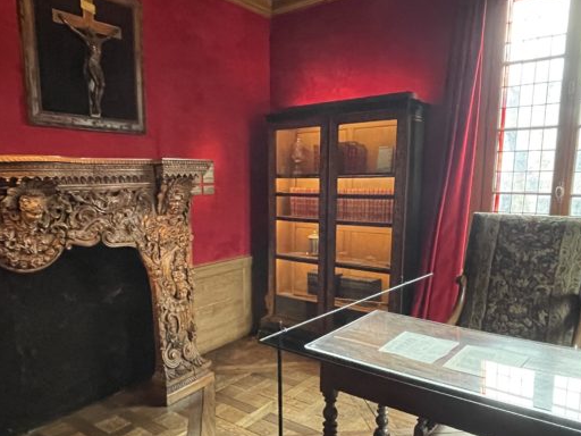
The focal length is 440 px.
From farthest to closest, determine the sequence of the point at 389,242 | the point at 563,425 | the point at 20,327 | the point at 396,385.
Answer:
the point at 389,242, the point at 20,327, the point at 396,385, the point at 563,425

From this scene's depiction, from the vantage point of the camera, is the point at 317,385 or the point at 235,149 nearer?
the point at 317,385

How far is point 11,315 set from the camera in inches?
94.0

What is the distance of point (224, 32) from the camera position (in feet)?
12.4

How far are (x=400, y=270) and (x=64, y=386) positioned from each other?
2.45 meters

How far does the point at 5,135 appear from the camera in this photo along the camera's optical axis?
242 cm

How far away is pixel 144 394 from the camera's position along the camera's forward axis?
9.46 feet

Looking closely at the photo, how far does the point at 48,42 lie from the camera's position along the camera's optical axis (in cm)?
260

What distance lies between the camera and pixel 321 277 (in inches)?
143

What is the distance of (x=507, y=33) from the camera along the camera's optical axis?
3.24m

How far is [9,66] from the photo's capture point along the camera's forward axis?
2445 millimetres

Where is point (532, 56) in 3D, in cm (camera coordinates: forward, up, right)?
(315, 104, 160)

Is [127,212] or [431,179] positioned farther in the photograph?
[431,179]

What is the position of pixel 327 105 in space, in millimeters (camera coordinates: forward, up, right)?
(3513, 831, 269)

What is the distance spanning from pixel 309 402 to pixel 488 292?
134cm

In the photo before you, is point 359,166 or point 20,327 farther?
point 359,166

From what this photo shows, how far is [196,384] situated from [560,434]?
2.31 metres

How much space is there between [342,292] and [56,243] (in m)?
2.20

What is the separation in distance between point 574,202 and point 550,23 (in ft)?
3.83

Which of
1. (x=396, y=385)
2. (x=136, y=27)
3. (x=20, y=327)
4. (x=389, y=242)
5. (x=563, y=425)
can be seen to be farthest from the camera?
(x=389, y=242)

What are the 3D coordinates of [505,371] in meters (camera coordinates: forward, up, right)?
(1.57, -0.57, 0.77)

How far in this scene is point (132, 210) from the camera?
2706 millimetres

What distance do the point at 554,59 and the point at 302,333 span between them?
274 cm
